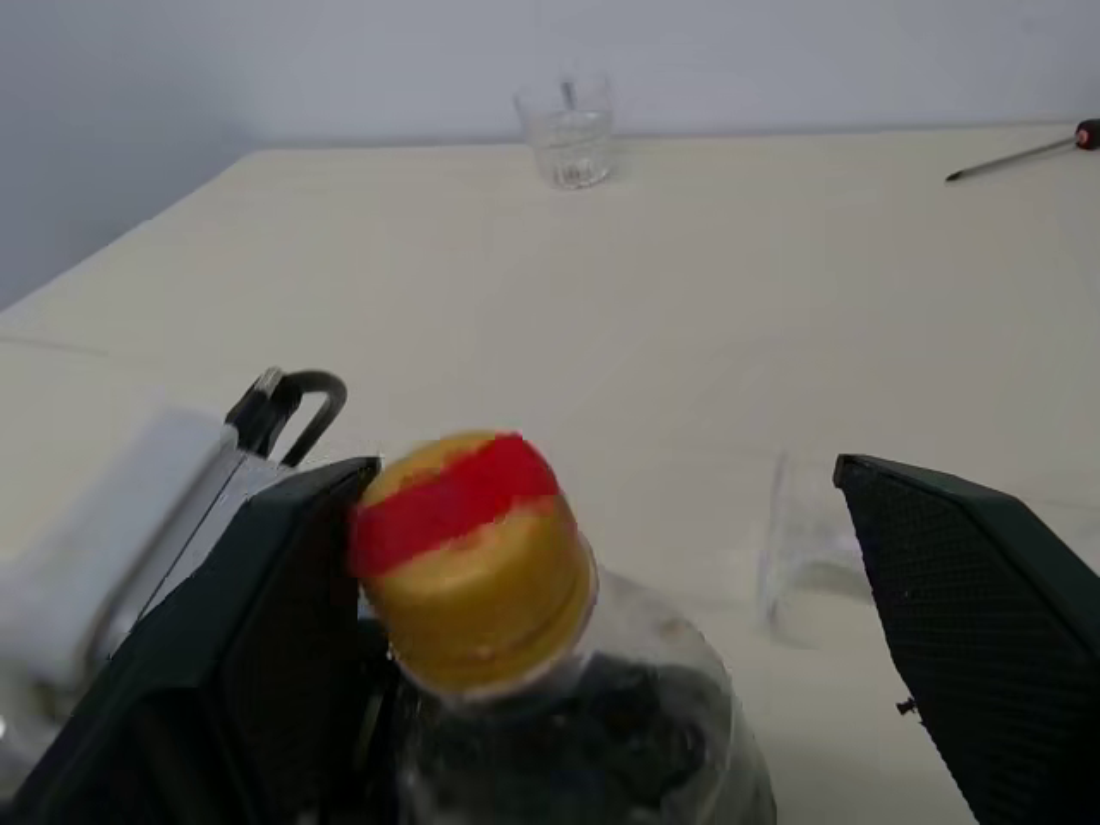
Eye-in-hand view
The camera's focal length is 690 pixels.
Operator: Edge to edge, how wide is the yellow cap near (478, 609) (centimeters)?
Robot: The breadth of the yellow cap near (478, 609) is about 2.5 cm.
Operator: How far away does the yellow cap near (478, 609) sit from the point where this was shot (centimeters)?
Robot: The range from the camera to the yellow cap near (478, 609) is 7.2 cm.
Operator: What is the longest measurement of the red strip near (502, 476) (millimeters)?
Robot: The longest visible dimension of the red strip near (502, 476) is 25 mm.
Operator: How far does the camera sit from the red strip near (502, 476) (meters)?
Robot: The range from the camera to the red strip near (502, 476) is 0.080 m.
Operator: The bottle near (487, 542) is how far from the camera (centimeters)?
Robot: The distance between the lens and the bottle near (487, 542) is 7.3 cm.
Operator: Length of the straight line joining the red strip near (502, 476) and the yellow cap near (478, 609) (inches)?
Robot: Taking depth into account, the red strip near (502, 476) and the yellow cap near (478, 609) are 0.6 in apart.
